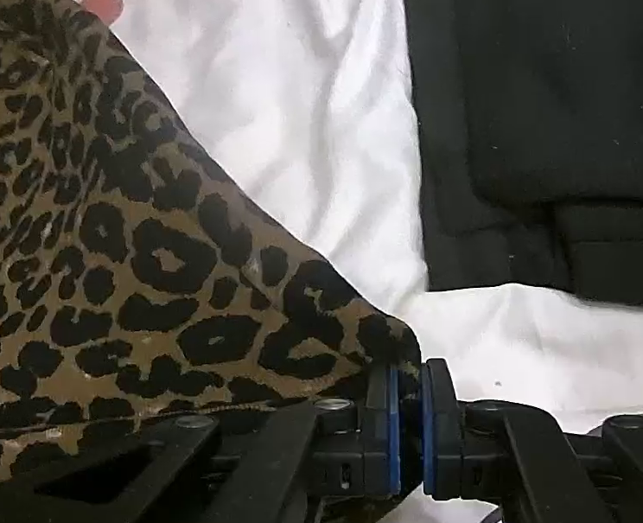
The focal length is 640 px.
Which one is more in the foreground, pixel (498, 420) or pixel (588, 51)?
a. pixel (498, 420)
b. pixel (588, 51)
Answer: a
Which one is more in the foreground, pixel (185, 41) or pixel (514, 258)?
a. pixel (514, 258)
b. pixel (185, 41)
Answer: a
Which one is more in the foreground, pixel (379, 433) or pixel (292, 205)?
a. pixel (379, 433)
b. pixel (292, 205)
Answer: a
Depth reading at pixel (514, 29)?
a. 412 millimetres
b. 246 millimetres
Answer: b
